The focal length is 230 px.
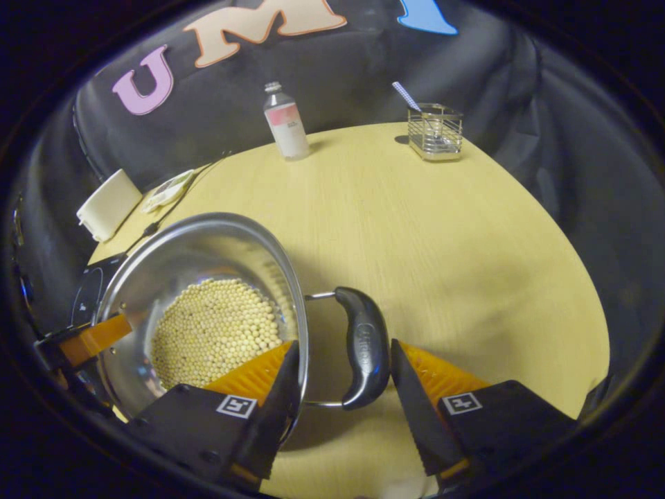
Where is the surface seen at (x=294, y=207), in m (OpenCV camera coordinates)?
(-0.055, -0.068, 0.313)

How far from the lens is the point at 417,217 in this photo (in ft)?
0.828

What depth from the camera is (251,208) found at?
1.112ft

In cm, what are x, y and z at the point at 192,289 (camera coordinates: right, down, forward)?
(-17.2, 5.4, 23.2)

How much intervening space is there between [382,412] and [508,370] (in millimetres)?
116

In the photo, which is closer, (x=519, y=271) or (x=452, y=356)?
(x=452, y=356)

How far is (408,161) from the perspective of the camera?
1.116 feet

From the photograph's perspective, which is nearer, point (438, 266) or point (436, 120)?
point (438, 266)

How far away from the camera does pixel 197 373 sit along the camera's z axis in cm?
16.4

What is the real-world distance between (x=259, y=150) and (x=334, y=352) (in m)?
0.569

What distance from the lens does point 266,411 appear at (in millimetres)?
64

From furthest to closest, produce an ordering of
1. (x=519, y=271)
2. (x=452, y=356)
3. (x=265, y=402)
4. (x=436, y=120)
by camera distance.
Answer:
(x=436, y=120) → (x=519, y=271) → (x=452, y=356) → (x=265, y=402)

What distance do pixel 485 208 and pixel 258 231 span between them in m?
0.271

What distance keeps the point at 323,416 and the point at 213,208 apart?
403mm

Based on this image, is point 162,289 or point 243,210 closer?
point 162,289

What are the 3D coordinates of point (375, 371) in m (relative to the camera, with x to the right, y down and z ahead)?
(0.022, 0.072, 0.099)

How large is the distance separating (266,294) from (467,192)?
0.970ft

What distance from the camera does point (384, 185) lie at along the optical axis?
0.305 metres

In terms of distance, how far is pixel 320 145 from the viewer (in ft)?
1.501

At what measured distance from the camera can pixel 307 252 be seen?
0.251 m

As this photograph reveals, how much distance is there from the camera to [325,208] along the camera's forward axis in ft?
0.969

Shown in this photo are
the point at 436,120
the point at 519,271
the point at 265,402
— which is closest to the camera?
the point at 265,402

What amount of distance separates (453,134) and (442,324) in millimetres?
326
